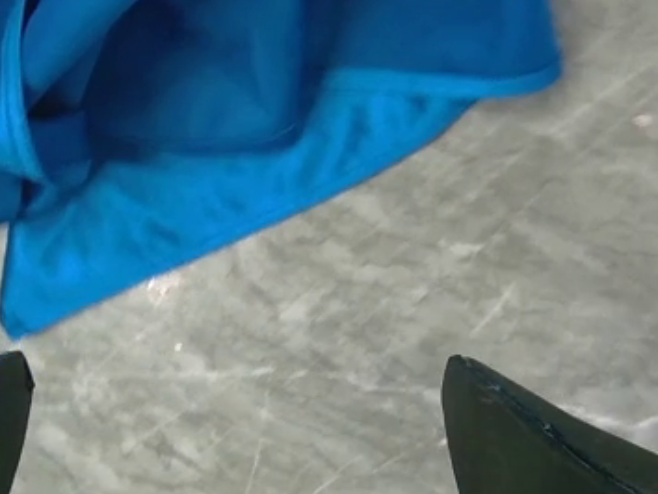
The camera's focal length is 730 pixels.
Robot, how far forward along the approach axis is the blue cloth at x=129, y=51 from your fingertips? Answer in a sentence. To be level with the blue cloth at x=129, y=51, the gripper must still advance 0.179 meters.
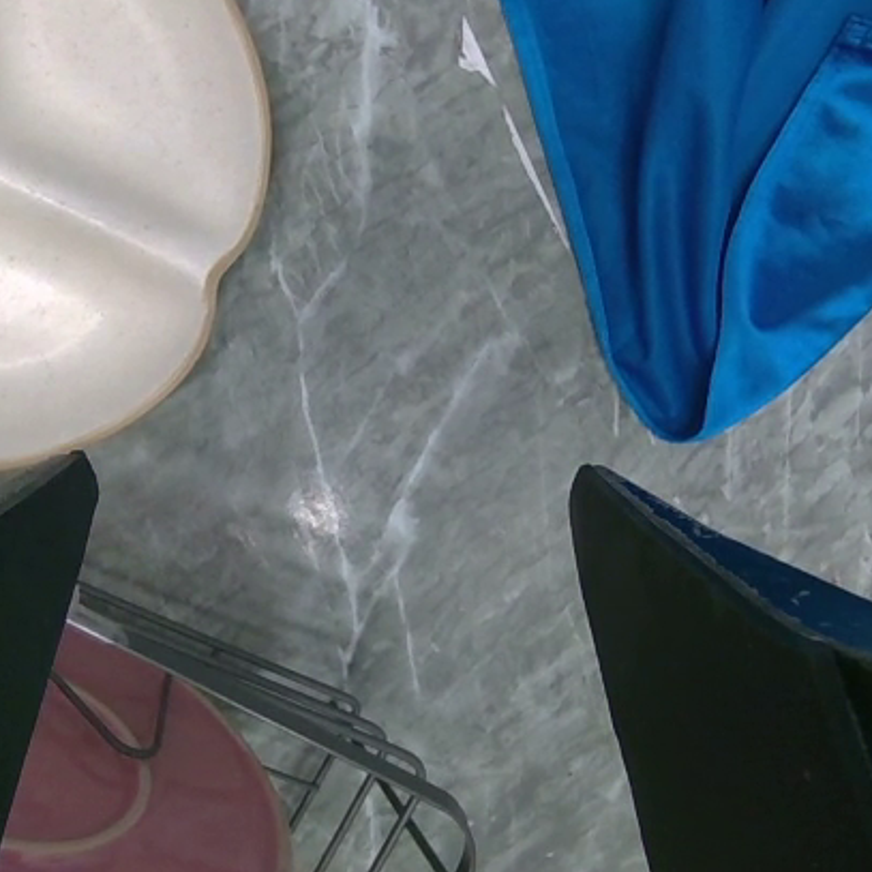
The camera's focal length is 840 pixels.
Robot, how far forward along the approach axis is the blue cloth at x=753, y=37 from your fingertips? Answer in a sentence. To be level with the blue cloth at x=753, y=37, the gripper must still advance 0.202 meters.
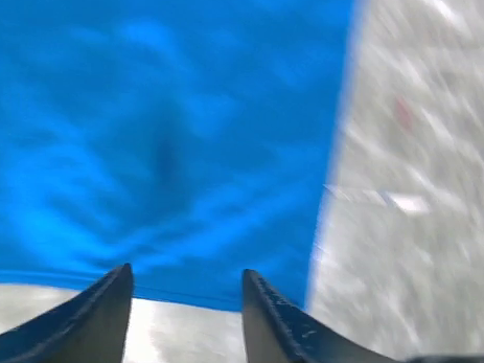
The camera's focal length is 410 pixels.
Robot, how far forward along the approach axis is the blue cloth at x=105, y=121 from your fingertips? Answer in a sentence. To be level with the blue cloth at x=105, y=121, the gripper must still advance 0.108 meters.
